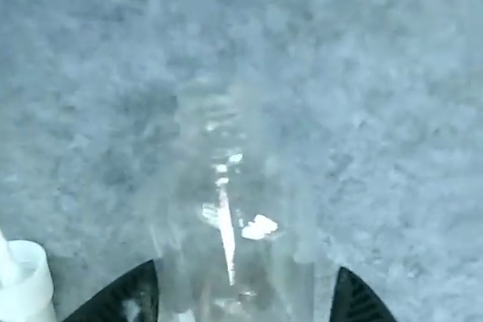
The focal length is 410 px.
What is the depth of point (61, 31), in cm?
10.3
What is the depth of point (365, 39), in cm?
9.5
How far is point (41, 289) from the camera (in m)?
0.136
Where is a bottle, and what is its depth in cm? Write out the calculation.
Location: (232, 221)
Edges: (156, 247), (313, 247)
Size in the image = 313 − 156 = 157 px
Actual size ≈ 5.0 cm
Depth = focal length × actual size ÷ size in the image = 410 × 5.0 ÷ 157 = 13.1 cm
